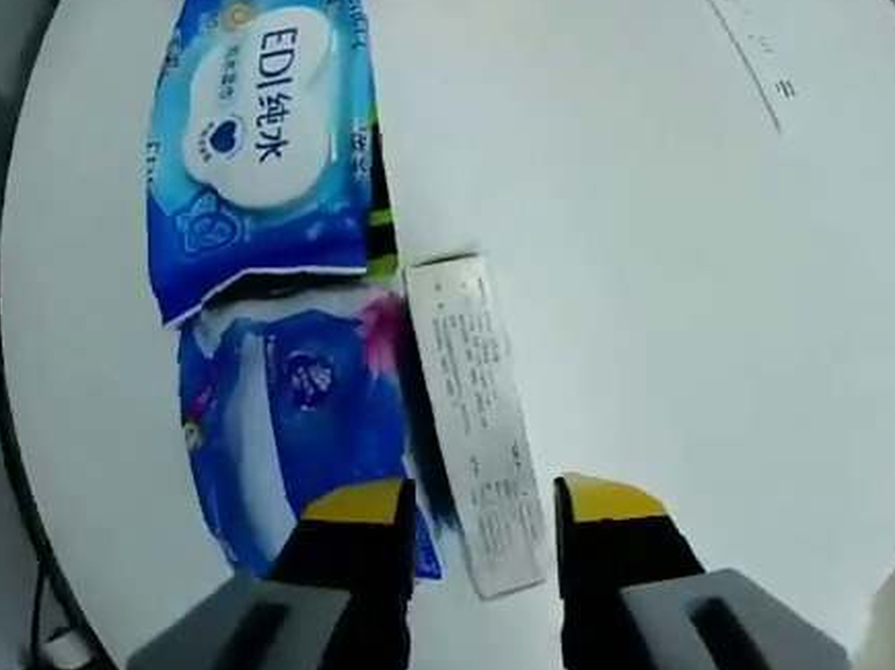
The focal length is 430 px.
<question>how wide would u say the box located at column 461, row 338 is
(Unit: mm)</question>
<answer>27 millimeters</answer>
<question>Tell me which of the blue wipes pack located at column 264, row 107 and the box located at column 461, row 338 is more distant from the lens.
A) the box
B) the blue wipes pack</question>
<answer>B)</answer>
